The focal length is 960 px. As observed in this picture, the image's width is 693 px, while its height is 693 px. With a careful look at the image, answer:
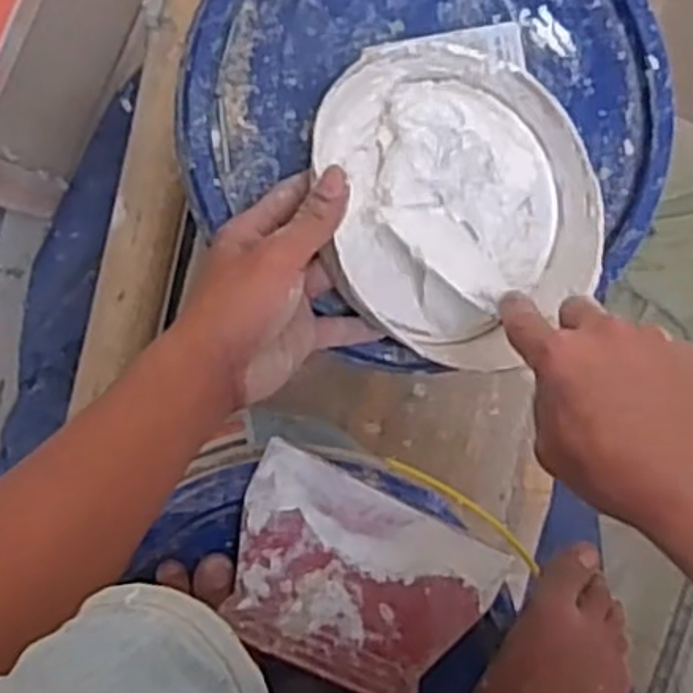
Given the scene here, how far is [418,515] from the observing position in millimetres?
599

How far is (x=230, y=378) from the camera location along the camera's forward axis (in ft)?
1.641

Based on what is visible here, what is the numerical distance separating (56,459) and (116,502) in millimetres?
35

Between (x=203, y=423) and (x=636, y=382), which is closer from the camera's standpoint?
(x=636, y=382)

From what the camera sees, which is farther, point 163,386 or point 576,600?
point 576,600

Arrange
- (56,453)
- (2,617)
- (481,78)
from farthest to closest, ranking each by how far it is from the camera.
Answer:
(481,78), (56,453), (2,617)

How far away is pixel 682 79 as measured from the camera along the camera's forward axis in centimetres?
211.1

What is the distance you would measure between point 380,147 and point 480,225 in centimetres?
7.6

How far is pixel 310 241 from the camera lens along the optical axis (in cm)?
51.6

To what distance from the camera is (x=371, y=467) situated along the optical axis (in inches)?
23.95

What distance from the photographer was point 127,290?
0.920m

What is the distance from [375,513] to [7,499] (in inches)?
9.50

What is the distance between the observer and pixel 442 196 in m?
0.581

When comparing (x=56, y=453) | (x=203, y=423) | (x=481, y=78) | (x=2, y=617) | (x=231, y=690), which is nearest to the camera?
(x=231, y=690)

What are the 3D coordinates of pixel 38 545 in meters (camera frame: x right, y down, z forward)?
(-0.135, 0.087, 0.423)

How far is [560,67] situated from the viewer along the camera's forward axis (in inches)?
23.63

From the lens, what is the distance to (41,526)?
0.428 meters

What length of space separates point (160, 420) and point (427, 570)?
0.215m

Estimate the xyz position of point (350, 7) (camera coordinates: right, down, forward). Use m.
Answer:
(0.002, -0.205, 0.581)

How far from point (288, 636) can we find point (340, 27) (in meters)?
0.371

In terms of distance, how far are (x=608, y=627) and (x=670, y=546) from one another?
0.724 ft

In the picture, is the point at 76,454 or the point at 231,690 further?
the point at 76,454

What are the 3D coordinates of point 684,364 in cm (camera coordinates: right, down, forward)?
(15.7, 0.8, 44.8)
